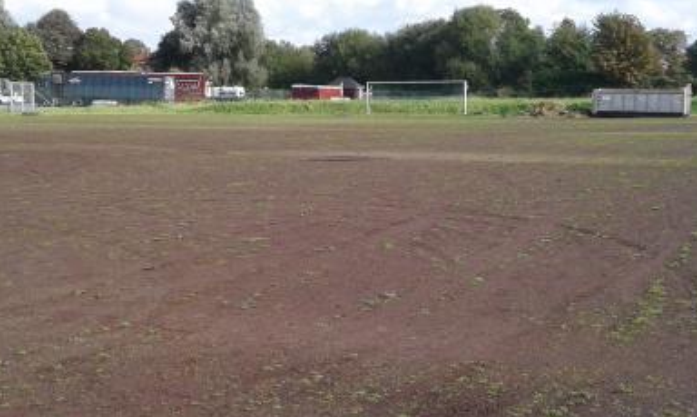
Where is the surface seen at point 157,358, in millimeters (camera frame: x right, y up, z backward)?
(-1308, -1023, -7049)

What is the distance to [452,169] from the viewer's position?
22248 millimetres

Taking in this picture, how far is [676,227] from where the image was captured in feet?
43.2

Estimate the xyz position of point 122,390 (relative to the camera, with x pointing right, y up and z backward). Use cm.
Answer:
(-138, -112, -631)

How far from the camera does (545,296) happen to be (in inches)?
357

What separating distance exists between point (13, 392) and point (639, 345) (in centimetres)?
429

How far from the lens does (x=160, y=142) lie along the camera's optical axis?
1286 inches

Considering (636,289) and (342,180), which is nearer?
(636,289)

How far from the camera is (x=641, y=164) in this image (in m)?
24.0

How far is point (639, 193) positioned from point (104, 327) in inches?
462

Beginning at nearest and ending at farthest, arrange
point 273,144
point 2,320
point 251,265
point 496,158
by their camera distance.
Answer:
point 2,320
point 251,265
point 496,158
point 273,144

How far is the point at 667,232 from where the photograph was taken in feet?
41.8

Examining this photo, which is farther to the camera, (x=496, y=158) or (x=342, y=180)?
(x=496, y=158)

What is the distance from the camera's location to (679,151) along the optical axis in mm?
28886

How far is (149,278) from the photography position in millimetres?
9781

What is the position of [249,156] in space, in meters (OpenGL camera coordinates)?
(-2.51, 1.31, -26.15)

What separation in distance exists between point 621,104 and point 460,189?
52.5 m

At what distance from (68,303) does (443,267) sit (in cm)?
374

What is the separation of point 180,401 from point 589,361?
109 inches

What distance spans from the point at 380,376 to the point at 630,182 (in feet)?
45.3

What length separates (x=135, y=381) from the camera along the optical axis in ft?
21.3

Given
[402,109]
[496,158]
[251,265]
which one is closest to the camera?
[251,265]

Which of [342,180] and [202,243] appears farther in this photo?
[342,180]
